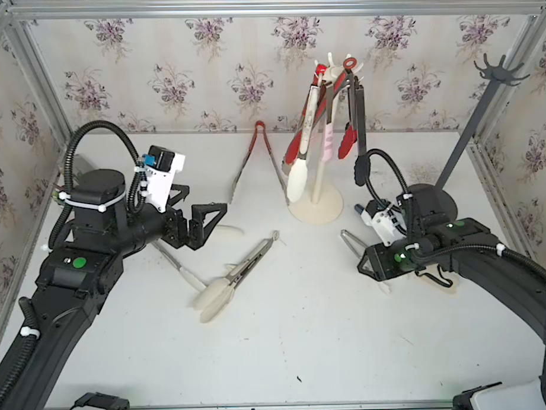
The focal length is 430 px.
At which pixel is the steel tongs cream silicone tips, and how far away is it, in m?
(214, 298), 0.881 m
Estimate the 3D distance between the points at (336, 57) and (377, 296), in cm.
59.6
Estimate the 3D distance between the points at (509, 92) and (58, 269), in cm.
114.2
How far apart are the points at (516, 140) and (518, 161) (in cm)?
5.6
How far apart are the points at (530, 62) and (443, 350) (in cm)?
72.4
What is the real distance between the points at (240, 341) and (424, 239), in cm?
42.3
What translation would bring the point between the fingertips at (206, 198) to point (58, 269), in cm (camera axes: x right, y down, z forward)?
-15.1, 7.3, -21.1
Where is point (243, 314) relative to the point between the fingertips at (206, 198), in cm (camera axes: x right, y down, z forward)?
5.4, 25.2, 17.2
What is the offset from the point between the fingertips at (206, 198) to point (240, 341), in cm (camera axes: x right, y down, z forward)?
5.1, 29.2, 13.2
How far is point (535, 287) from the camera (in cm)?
50.9
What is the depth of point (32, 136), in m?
1.106
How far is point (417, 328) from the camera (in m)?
0.900
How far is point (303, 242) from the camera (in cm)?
101.3
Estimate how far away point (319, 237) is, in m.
1.024
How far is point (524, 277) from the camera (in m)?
0.525
